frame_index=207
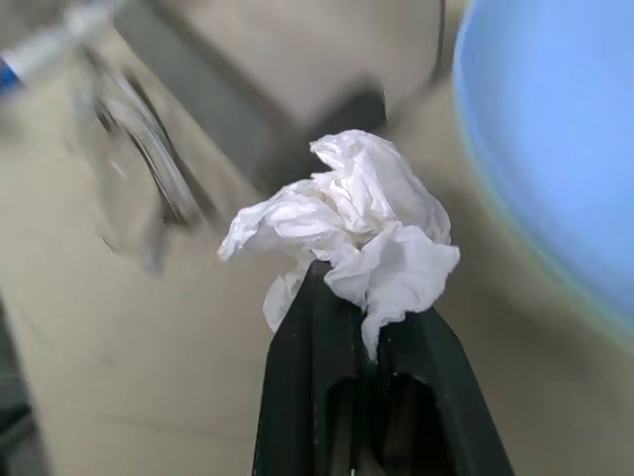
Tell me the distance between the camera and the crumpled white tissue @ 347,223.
8.6 centimetres

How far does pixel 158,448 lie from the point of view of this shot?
11.8 centimetres

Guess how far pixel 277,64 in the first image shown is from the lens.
17.3 centimetres

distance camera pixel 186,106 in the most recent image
17.0 centimetres

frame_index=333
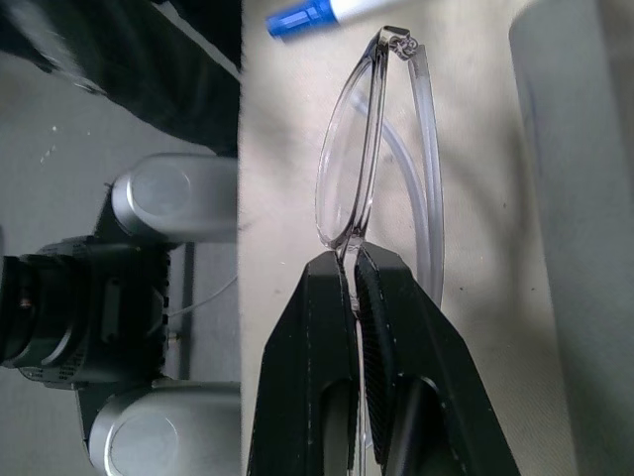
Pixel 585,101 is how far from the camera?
11.7 centimetres

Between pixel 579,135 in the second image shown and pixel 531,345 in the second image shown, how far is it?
6.4 centimetres

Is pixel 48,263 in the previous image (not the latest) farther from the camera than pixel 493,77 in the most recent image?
yep

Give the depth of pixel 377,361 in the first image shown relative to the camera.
6.4 centimetres

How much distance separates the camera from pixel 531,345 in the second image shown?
11.1 centimetres

